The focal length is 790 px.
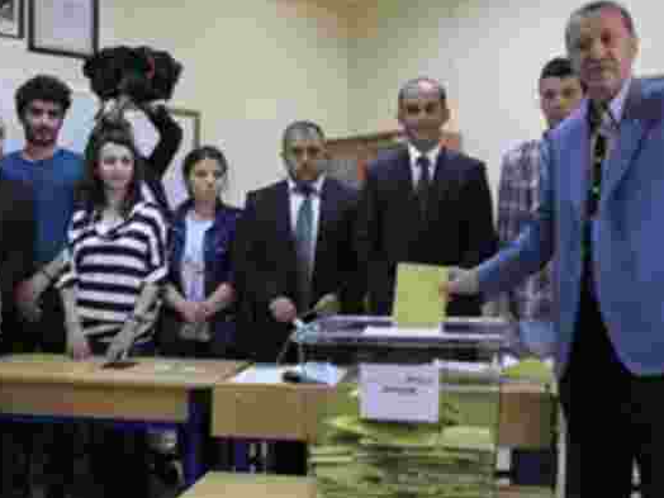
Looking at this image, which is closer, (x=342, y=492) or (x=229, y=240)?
(x=342, y=492)

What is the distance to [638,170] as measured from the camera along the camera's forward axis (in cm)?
199

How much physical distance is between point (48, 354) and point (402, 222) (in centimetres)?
162

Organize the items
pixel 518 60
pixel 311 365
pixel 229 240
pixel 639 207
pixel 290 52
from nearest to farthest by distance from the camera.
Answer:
pixel 639 207 < pixel 311 365 < pixel 229 240 < pixel 518 60 < pixel 290 52

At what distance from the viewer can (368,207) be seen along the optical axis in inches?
124

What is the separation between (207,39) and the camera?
5972 mm

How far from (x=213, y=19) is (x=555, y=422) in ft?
14.9

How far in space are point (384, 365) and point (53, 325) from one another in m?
1.96

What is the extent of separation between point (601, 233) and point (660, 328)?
287 millimetres

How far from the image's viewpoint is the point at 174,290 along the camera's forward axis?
3606 millimetres

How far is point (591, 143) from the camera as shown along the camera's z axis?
2122mm

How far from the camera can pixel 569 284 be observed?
2111 millimetres

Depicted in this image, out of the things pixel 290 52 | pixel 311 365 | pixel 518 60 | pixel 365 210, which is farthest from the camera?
pixel 290 52

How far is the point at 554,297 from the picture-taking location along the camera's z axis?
2.22 m

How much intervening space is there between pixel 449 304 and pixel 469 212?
0.37m

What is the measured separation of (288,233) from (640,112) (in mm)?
1788

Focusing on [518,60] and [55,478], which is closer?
[55,478]

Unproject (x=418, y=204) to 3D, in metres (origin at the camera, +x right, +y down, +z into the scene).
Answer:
(0.34, -0.17, 3.06)

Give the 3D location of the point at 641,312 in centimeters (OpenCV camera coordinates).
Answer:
(79, 16, 195)

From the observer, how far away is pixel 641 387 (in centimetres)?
198

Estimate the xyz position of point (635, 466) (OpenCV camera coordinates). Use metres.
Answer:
(0.90, 0.64, 2.26)

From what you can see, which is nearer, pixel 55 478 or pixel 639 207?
pixel 639 207

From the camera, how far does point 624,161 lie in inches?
78.3
